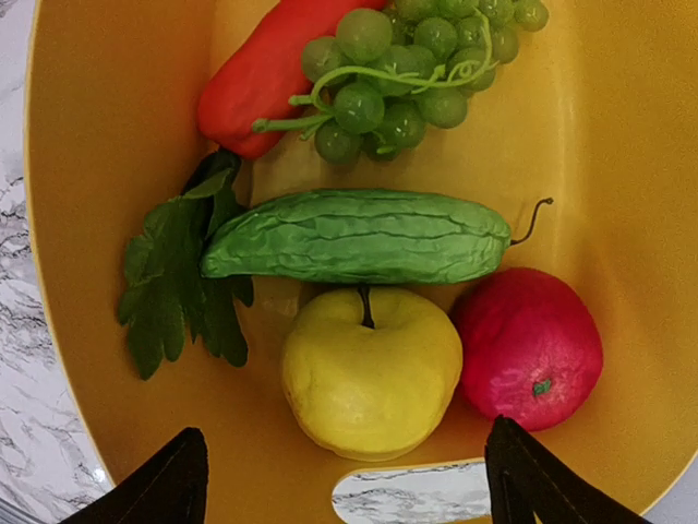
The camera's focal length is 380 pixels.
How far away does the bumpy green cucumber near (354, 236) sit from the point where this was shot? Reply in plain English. The range from the camera to the bumpy green cucumber near (354, 236) is 14.2 cm.
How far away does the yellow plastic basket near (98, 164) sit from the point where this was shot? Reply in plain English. The range from the camera to the yellow plastic basket near (98, 164) is 8.3 cm.
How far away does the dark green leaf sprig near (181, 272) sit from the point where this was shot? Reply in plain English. The range from the camera to the dark green leaf sprig near (181, 272) is 12.7 cm.
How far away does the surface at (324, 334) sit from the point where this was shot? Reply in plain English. The range from the camera to the surface at (324, 334) is 13.4 cm.
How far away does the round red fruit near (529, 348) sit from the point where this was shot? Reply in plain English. The range from the camera to the round red fruit near (529, 348) is 13.1 cm.
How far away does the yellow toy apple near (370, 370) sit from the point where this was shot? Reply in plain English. The range from the camera to the yellow toy apple near (370, 370) is 12.1 cm.
